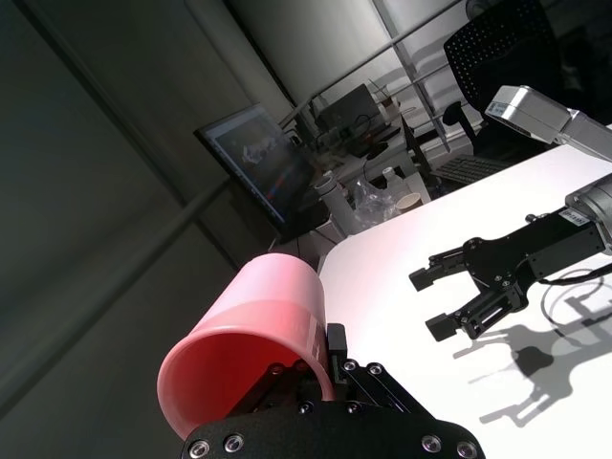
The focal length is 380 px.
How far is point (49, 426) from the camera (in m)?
0.710
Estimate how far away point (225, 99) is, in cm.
213.8
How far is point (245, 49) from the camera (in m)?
2.899
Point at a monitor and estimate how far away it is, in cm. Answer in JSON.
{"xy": [251, 147], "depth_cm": 118.7}
